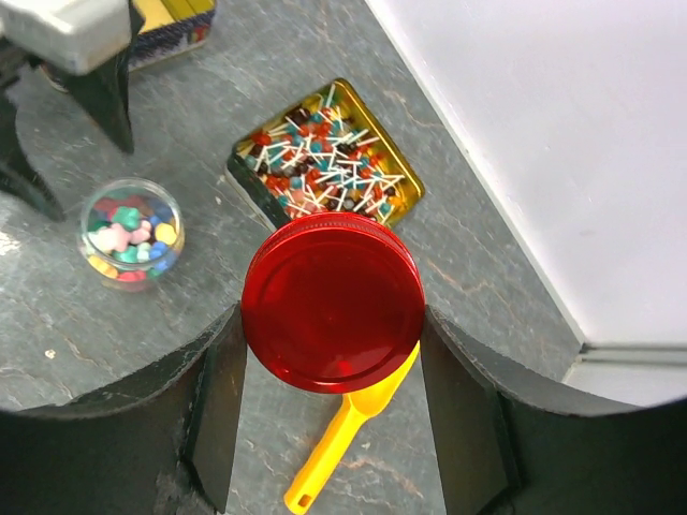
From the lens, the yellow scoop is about 0.418 meters away.
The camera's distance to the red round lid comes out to 0.144 meters.
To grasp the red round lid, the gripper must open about 0.062 meters.
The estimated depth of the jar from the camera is 0.348 meters.
